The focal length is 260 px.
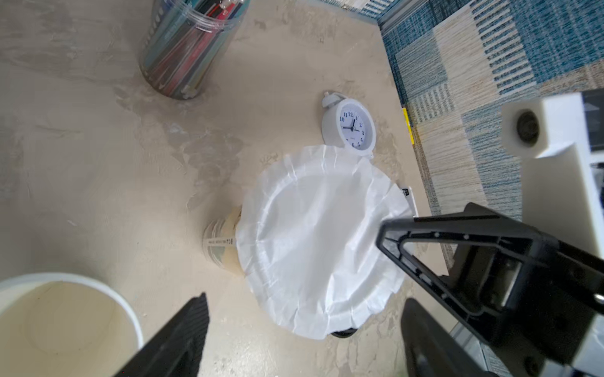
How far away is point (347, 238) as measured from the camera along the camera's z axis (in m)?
0.167

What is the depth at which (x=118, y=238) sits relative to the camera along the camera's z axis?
27.9 centimetres

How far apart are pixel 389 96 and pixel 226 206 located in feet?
1.558

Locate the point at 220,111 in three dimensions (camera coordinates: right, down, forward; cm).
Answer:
(-11.7, -10.5, 36.4)

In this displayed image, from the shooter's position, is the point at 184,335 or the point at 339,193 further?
the point at 339,193

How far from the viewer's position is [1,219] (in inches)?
9.23

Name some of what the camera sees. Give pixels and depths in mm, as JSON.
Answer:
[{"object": "small white round alarm clock", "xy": [351, 127], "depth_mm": 482}]

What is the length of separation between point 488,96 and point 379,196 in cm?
55.2

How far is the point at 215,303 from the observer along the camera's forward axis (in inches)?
12.70

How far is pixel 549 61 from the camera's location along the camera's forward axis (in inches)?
17.94

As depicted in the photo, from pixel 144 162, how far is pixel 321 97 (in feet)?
1.038

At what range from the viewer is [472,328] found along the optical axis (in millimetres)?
153

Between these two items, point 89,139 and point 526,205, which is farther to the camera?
point 89,139

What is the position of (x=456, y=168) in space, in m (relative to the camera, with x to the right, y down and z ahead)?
(0.376, -0.048, 0.619)

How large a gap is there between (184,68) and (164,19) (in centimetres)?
5.4

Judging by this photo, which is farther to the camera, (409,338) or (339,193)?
(339,193)

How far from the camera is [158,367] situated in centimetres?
7.0

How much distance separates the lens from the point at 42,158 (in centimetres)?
25.5
